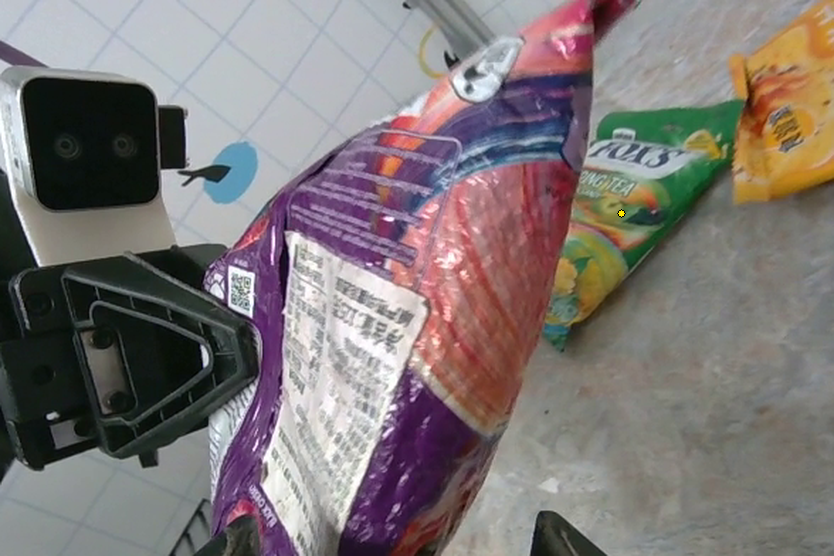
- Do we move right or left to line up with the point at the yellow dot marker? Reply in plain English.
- Hmm, right.
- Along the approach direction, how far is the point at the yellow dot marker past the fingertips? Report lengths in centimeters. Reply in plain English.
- Close to 25.4 centimetres.
